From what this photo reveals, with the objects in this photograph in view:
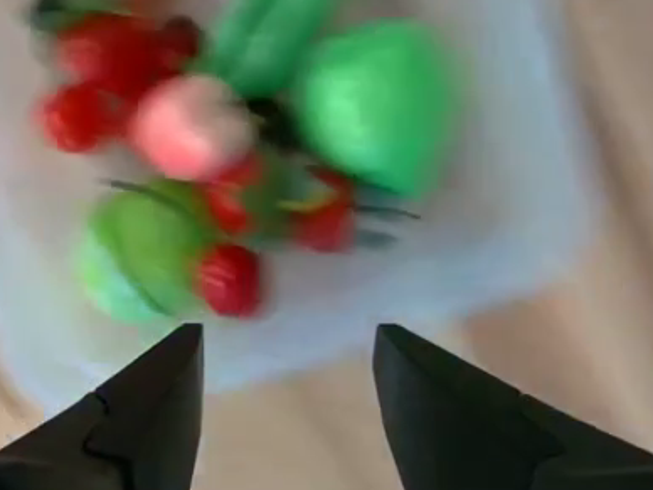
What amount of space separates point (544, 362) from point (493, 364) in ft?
0.07

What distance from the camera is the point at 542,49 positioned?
211 millimetres

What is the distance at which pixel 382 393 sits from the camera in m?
0.10

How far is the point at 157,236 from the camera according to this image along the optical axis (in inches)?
6.94

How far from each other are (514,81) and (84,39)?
15.4 cm

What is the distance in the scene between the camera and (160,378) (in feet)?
0.25

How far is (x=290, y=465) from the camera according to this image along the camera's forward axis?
22.8 centimetres

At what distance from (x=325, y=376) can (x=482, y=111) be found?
0.387ft

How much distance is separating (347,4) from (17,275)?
0.16m

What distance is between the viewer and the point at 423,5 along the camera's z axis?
20.4cm

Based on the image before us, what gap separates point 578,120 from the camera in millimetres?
216

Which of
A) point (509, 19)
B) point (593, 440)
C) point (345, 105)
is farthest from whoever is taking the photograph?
point (509, 19)

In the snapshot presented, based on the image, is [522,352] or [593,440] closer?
[593,440]

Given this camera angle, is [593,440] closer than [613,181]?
Yes

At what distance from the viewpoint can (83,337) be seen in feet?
0.69

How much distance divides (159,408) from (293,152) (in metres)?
0.13

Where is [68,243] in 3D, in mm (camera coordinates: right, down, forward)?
(-102, -1, 204)

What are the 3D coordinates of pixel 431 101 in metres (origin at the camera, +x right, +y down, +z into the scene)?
(0.032, -0.044, 0.176)

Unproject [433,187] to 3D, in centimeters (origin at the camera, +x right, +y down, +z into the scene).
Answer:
(3.9, -2.2, 21.5)

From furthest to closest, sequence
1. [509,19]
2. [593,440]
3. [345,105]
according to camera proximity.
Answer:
[509,19], [345,105], [593,440]

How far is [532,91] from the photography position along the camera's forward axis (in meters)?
0.21

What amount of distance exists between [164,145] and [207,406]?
4.45 inches
